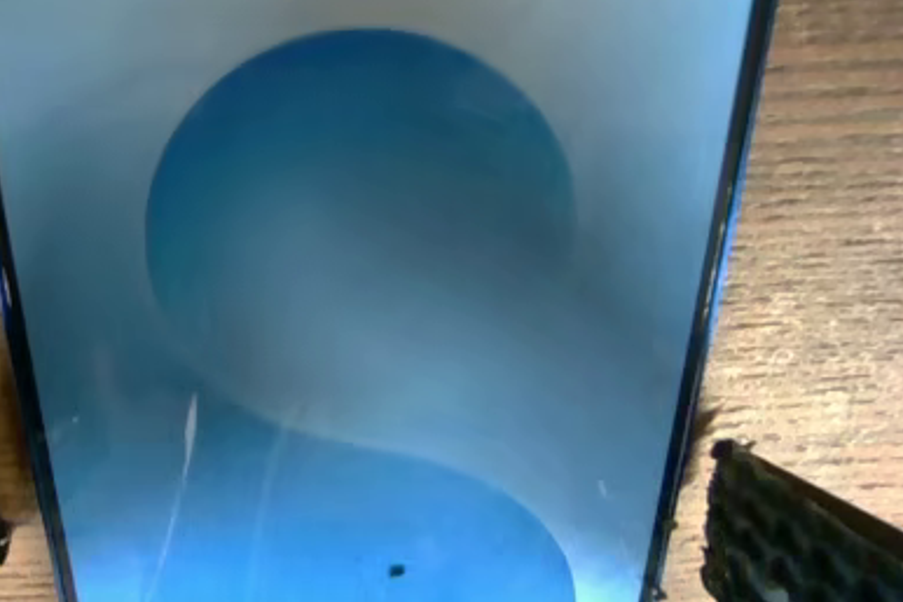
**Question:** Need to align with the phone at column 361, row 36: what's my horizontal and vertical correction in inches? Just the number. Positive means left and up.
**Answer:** -0.1, 2.2

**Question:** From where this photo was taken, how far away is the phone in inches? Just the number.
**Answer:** 2.9

